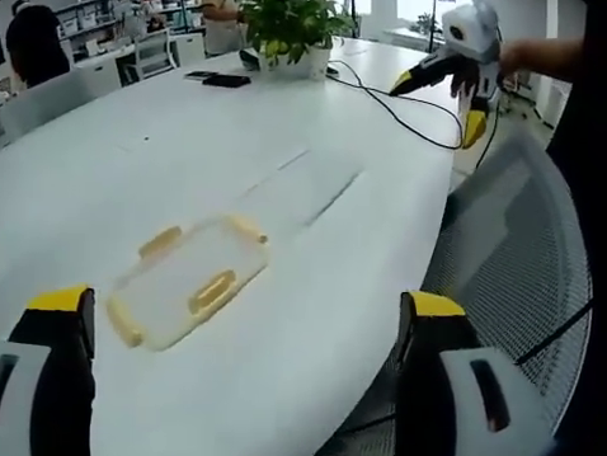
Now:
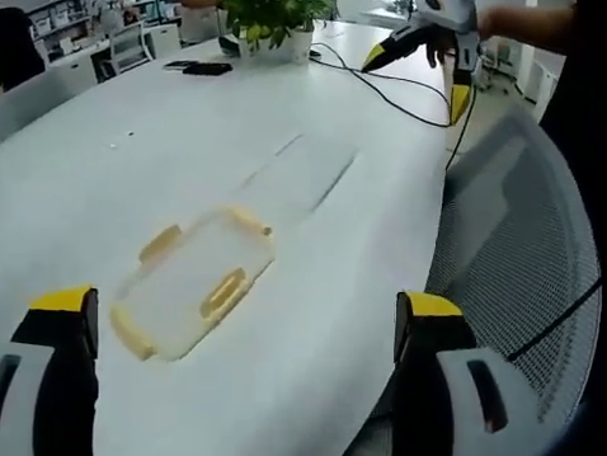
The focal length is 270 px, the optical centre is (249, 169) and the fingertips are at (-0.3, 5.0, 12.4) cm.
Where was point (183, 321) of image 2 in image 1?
[172, 315]
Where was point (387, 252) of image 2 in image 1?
[381, 268]
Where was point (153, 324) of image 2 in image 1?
[145, 315]
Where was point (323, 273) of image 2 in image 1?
[313, 283]
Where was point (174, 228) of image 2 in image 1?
[175, 228]
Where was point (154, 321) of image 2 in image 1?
[147, 312]
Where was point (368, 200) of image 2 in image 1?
[367, 216]
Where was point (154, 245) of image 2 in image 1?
[155, 242]
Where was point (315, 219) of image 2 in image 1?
[312, 231]
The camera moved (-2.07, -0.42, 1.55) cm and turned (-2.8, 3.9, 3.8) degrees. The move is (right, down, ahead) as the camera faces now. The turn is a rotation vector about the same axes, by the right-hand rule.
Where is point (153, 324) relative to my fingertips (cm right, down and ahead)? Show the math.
Same point in image 1: (145, 315)
Lens distortion: large, but it has little effect on this depth
Corrected for the turn = (145, 315) rotated by (2.8, -3.9, -3.8) degrees = (136, 309)
Disparity in x = 136 − 153 = -17 px
Pixels from centre = 136 − 249 = -113 px
Depth = (focal length × move right − pixels from centre × move ahead) / disparity = (270 × (-2.07) − (-113) × 1.55) / (-17) = (-558.9 − (-175.15)) / (-17) = -383.75 / (-17) = 22.6 cm
Right of the camera ≈ -9.7 cm
Down from the camera ≈ 15.6 cm
Offset = (right, down, depth) − fingertips = (-9.7, 15.6, 22.6) − (-0.3, 5.0, 12.4) = (-9.4, 10.6, 10.2) cm
Between the fingers? no
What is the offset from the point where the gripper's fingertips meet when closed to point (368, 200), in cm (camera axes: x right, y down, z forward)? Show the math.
Same point in image 1: (367, 216)
Lens distortion: small
Corrected for the turn = (367, 216) rotated by (2.8, -3.9, -3.8) degrees = (347, 194)
Disparity in x = 347 − 368 = -21 px
Pixels from centre = 347 − 249 = 98 px
Depth = (focal length × move right − pixels from centre × move ahead) / disparity = (270 × (-2.07) − 98 × 1.55) / (-21) = (-558.9 − 151.9) / (-21) = -710.8 / (-21) = 33.8 cm
Right of the camera ≈ 16.1 cm
Down from the camera ≈ 4.1 cm
Offset = (right, down, depth) − fingertips = (16.1, 4.1, 33.8) − (-0.3, 5.0, 12.4) = (16.4, -0.9, 21.4) cm
Between the fingers? no
